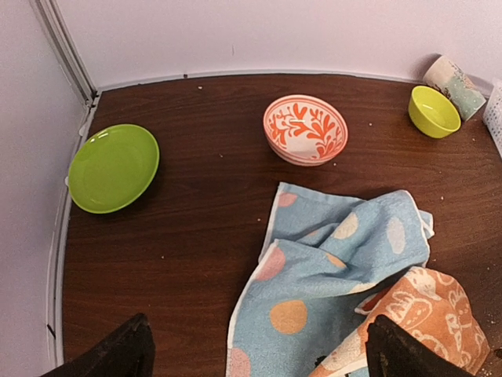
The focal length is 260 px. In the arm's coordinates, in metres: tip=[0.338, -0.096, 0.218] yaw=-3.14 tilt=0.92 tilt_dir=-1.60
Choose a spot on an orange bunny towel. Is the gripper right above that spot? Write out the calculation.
Orange bunny towel: at (427, 302)
Spot straight below the gripper: (251, 329)
Gap right in the image ≈ 0.189 m
Gap up in the image ≈ 0.014 m
Image right, in the arm's axes = (cos(yaw), sin(yaw)) = (cos(-3.14), sin(-3.14)) = (-1.000, -0.002)
Image up, in the arm's axes = (-sin(yaw), cos(yaw)) = (0.002, -1.000)
Move = gap right × image right + gap up × image up = 0.189 × (-1.000, -0.002) + 0.014 × (0.002, -1.000) = (-0.189, -0.014) m
New position = tip + move = (0.338, -0.096) + (-0.189, -0.014) = (0.149, -0.110) m
Length of the move = √((-0.189)² + (-0.014)²) = 0.190 m
Lined up (within 0.02 m)? 0.190 ≥ 0.02, so no
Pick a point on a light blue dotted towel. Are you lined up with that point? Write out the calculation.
Light blue dotted towel: at (332, 247)
Spot straight below the gripper: (251, 329)
Gap right in the image ≈ 0.092 m
Gap up in the image ≈ 0.094 m
Image right, in the arm's axes = (cos(yaw), sin(yaw)) = (cos(-3.14), sin(-3.14)) = (-1.000, -0.002)
Image up, in the arm's axes = (-sin(yaw), cos(yaw)) = (0.002, -1.000)
Move = gap right × image right + gap up × image up = 0.092 × (-1.000, -0.002) + 0.094 × (0.002, -1.000) = (-0.092, -0.094) m
New position = tip + move = (0.338, -0.096) + (-0.092, -0.094) = (0.246, -0.190) m
Length of the move = √((-0.092)² + (-0.094)²) = 0.132 m
Lined up (within 0.02 m)? 0.132 ≥ 0.02, so no
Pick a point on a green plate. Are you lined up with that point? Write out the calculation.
Green plate: at (114, 168)
Spot straight below the gripper: (251, 329)
Gap right in the image ≈ -0.211 m
Gap up in the image ≈ 0.205 m
Image right, in the arm's axes = (cos(yaw), sin(yaw)) = (cos(-3.14), sin(-3.14)) = (-1.000, -0.002)
Image up, in the arm's axes = (-sin(yaw), cos(yaw)) = (0.002, -1.000)
Move = gap right × image right + gap up × image up = -0.211 × (-1.000, -0.002) + 0.205 × (0.002, -1.000) = (0.211, -0.205) m
New position = tip + move = (0.338, -0.096) + (0.211, -0.205) = (0.549, -0.301) m
Length of the move = √(0.211² + (-0.205)²) = 0.294 m
Lined up (within 0.02 m)? 0.294 ≥ 0.02, so no
